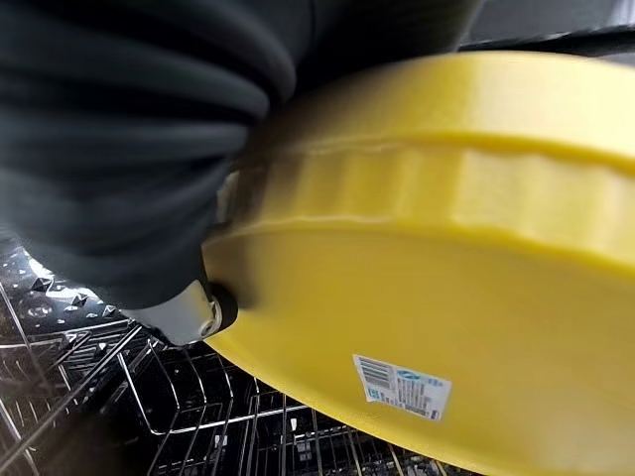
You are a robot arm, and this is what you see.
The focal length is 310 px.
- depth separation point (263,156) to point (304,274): 1.0 inches.
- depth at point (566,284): 2.8 inches.
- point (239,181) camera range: 3.0 inches.
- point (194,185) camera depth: 2.4 inches.
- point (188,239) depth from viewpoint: 2.7 inches.
